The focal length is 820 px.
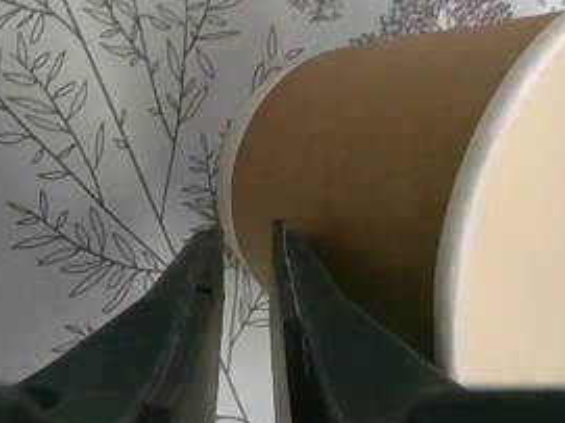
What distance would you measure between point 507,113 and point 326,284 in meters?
0.034

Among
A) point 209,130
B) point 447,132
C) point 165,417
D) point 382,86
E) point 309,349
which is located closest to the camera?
point 165,417

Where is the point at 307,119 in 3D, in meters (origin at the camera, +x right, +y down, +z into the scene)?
(0.005, -0.018, 0.160)

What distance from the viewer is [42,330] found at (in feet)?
0.575

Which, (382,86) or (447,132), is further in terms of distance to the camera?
(382,86)

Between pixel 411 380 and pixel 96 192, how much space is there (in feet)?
0.353

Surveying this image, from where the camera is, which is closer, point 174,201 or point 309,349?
point 309,349

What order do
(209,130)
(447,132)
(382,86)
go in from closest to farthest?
1. (447,132)
2. (382,86)
3. (209,130)

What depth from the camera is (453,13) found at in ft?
0.720

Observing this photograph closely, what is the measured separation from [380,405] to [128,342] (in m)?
0.031

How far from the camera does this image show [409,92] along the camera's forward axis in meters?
0.132

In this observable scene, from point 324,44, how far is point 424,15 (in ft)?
0.107

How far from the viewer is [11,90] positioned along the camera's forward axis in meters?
0.162

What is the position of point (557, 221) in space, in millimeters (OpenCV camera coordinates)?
(53, 2, 161)

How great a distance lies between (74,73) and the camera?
0.168m

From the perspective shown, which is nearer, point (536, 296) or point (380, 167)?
point (380, 167)

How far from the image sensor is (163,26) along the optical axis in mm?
176

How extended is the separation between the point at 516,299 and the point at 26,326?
0.326ft

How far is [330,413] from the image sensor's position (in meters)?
0.071

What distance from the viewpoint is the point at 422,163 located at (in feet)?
0.393

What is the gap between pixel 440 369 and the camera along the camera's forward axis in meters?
0.113

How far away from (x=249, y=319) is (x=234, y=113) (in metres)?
0.051

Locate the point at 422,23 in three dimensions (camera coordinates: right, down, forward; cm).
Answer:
(3.7, -5.0, 21.4)
